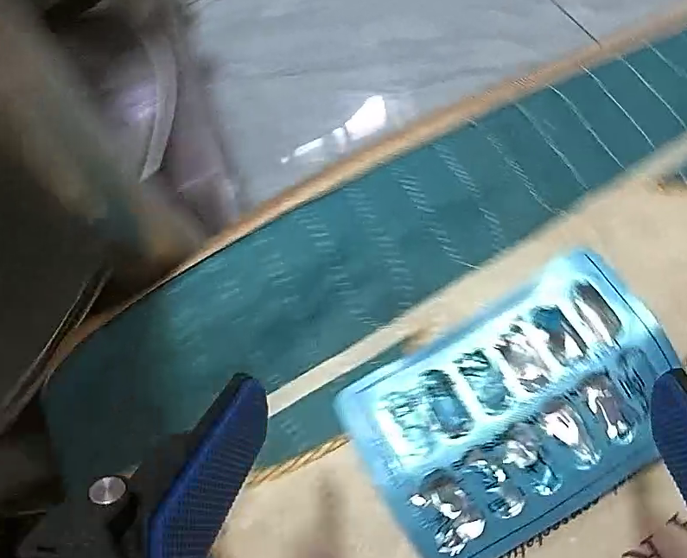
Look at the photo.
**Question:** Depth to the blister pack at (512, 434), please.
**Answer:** 5.6 inches

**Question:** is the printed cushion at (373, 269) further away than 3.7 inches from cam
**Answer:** yes

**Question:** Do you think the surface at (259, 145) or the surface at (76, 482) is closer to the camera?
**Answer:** the surface at (76, 482)

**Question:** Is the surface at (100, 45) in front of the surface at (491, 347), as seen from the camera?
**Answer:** no

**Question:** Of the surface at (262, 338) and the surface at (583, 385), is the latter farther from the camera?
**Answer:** no

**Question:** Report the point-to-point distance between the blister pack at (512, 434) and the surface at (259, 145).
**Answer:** 17.7 inches

